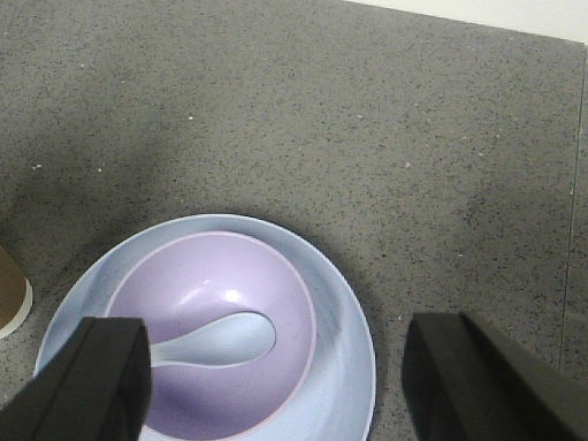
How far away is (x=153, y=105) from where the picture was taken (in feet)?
1.699

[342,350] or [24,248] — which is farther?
[24,248]

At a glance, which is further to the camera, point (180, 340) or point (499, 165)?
point (499, 165)

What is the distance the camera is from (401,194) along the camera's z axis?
46.8 centimetres

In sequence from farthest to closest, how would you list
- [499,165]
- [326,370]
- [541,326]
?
[499,165], [541,326], [326,370]

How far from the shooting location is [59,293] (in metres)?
0.428

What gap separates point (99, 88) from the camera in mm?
529

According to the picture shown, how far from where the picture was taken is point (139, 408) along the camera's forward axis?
0.103m

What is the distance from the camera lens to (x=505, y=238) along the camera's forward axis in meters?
0.448

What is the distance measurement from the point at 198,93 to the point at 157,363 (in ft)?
0.878

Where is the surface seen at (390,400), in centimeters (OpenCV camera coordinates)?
(6.5, 12.0, 38.9)

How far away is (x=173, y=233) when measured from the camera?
0.421m

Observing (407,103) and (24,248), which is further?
(407,103)

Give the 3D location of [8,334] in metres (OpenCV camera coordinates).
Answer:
(-0.207, 0.083, 0.412)

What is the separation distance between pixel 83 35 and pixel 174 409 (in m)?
0.390

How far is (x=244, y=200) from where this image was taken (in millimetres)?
466

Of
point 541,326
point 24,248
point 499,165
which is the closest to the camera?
point 541,326

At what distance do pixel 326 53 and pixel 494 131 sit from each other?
0.565 ft

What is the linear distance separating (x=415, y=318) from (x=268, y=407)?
0.830 ft

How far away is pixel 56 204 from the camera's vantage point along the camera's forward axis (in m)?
0.467

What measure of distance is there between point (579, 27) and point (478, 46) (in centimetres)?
8.9

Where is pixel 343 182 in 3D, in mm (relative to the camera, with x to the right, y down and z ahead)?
(41, -32, 474)

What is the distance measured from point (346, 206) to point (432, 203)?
68 millimetres
